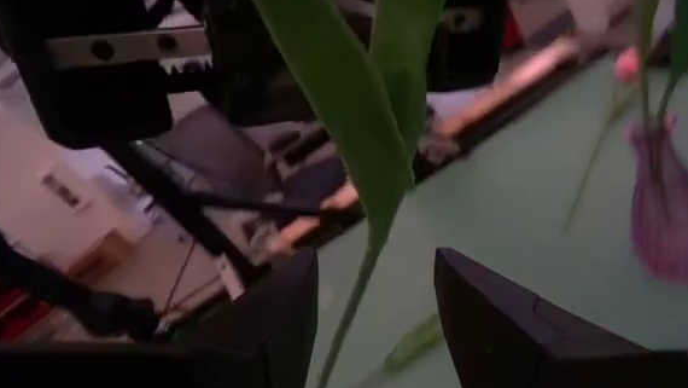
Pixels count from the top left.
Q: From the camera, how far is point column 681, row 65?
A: 23.6 centimeters
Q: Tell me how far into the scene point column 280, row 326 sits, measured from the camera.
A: 6.7 centimeters
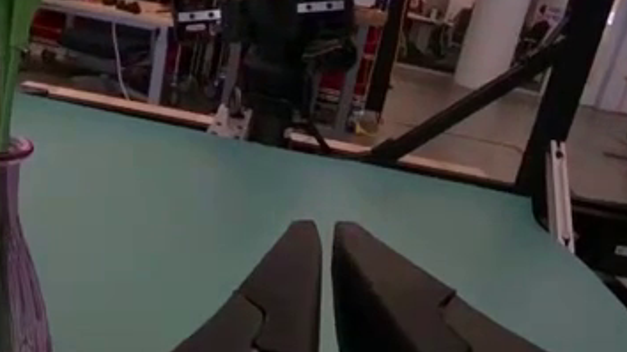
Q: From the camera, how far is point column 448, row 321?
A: 6.9 centimeters
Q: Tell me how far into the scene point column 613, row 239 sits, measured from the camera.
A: 81.7 centimeters
